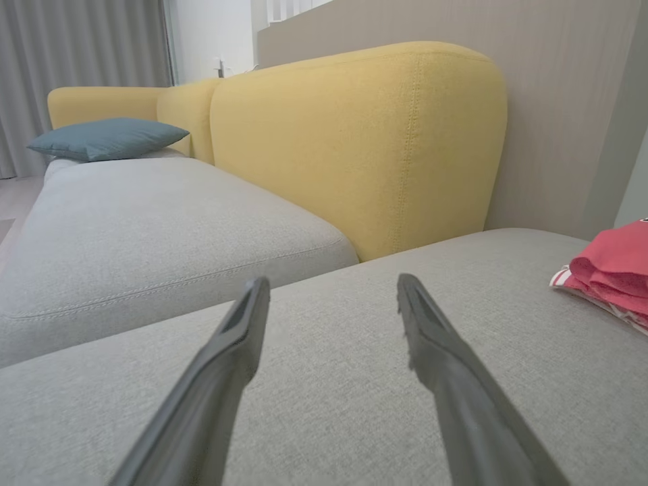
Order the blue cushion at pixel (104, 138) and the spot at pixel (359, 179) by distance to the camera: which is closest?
The spot at pixel (359, 179) is nearer.

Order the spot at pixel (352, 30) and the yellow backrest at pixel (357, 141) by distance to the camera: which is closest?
The yellow backrest at pixel (357, 141) is nearer.

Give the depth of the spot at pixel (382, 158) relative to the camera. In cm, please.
The spot at pixel (382, 158) sits about 59.4 centimeters away.

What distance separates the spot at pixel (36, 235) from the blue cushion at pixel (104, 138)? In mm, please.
Just about 945 millimeters.

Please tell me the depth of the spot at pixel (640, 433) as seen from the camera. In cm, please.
Approximately 18.2 centimeters.

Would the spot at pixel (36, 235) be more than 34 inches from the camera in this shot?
No.

